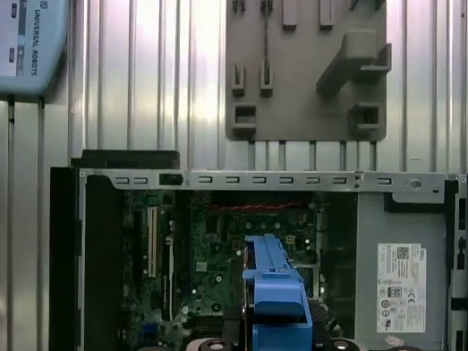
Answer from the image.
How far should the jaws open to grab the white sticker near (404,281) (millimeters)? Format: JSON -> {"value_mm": 42}
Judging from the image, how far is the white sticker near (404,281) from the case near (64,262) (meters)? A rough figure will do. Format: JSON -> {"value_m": 0.29}
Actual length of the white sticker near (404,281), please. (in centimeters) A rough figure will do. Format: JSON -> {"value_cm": 8}
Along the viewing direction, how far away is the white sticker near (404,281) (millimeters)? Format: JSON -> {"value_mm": 307}
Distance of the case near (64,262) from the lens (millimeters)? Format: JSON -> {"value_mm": 292}
